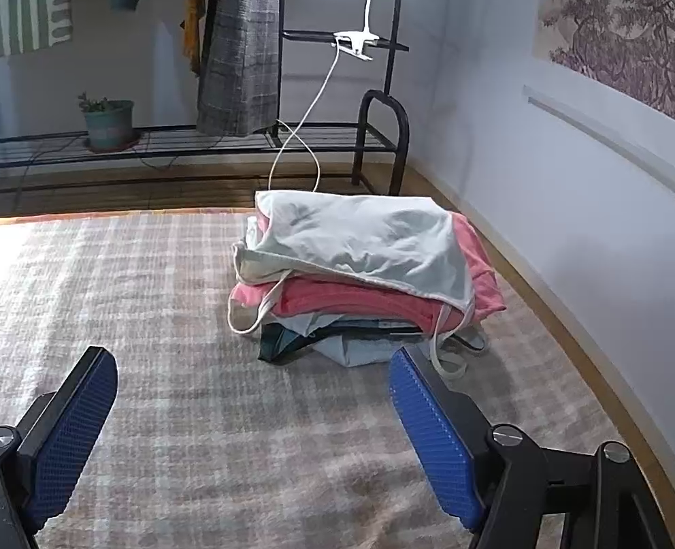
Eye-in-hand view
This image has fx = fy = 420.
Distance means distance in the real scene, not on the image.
point-to-point distance the spot at (609, 243)–the spot at (160, 296) ... 967 millimetres.
closer to viewer the spot at (509, 392) vs the spot at (523, 235) ... The spot at (509, 392).
the spot at (160, 296) camera depth ... 437 millimetres.
deeper object, the spot at (609, 243) vs the spot at (305, 477) ... The spot at (609, 243).
